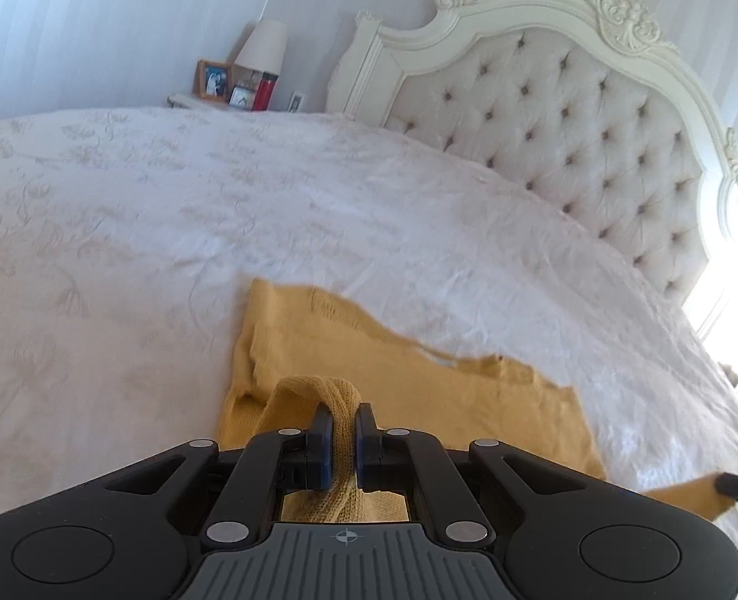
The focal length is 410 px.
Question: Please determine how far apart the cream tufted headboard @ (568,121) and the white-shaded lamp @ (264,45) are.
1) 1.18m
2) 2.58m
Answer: 1

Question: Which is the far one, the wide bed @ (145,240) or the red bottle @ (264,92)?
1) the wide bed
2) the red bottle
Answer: 2

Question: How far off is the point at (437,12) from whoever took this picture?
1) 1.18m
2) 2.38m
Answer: 1

